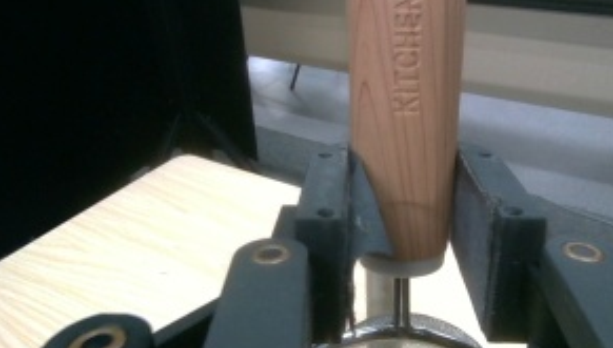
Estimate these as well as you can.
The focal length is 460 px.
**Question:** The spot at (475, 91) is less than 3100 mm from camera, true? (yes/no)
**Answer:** yes

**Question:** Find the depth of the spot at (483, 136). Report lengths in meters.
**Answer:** Depth: 1.890 m.

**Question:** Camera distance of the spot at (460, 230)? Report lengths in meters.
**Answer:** I'd estimate 0.094 m.

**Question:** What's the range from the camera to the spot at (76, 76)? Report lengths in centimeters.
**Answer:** I'd say 121.1 cm.

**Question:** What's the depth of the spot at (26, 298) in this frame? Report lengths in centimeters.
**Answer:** Its depth is about 50.4 cm.

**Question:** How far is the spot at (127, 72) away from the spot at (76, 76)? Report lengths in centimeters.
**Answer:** Just about 13.9 cm.

